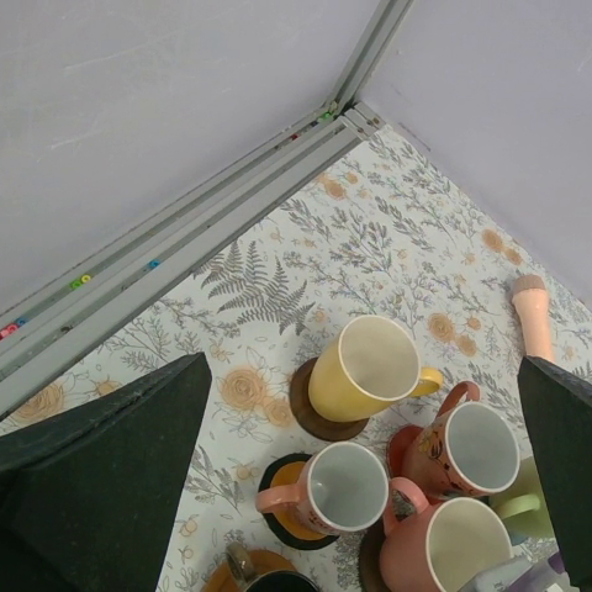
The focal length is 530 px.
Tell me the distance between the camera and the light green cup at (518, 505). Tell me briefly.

48.0 cm.

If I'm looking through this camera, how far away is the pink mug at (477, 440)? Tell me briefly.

Maybe 51.8 cm.

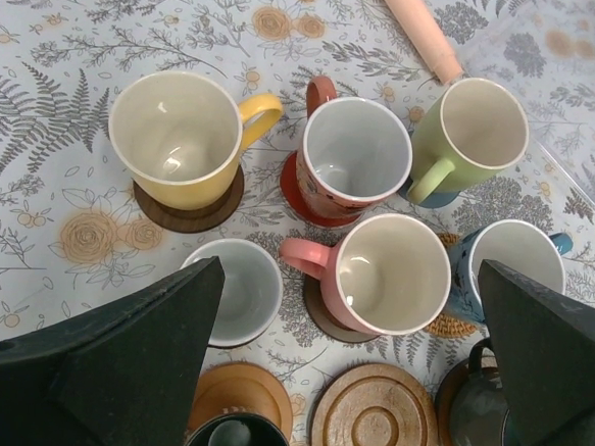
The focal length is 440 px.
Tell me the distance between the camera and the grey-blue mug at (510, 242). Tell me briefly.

34.5 cm.

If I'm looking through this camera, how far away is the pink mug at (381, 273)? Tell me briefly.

Maybe 39.2 cm.

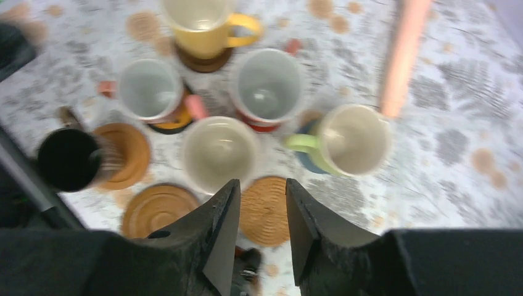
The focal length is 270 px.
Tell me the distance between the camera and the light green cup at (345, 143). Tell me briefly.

39.6 cm.

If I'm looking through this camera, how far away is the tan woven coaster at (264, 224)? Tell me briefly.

Maybe 37.6 cm.

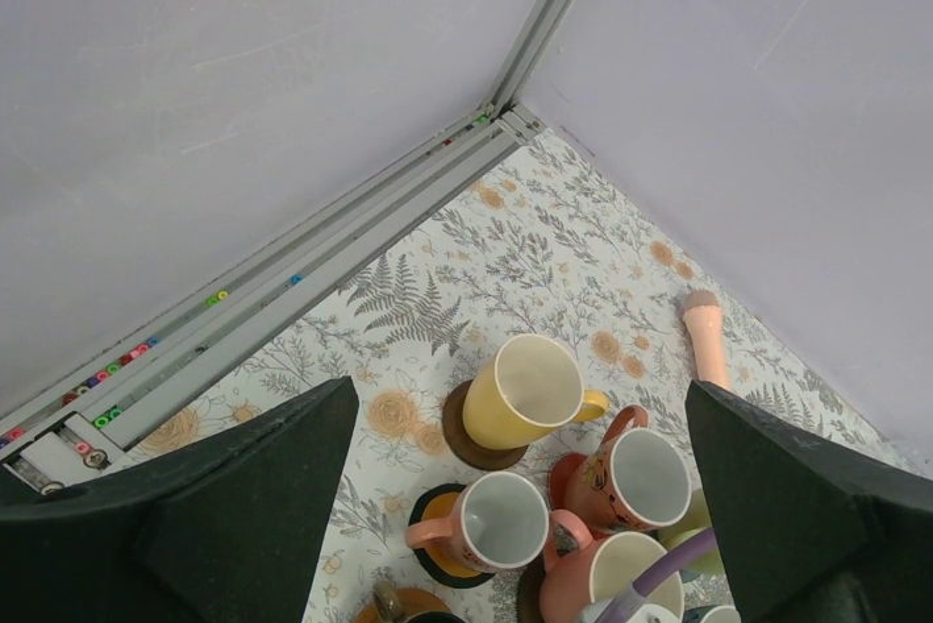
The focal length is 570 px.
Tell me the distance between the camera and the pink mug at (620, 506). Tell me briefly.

44.4 cm.

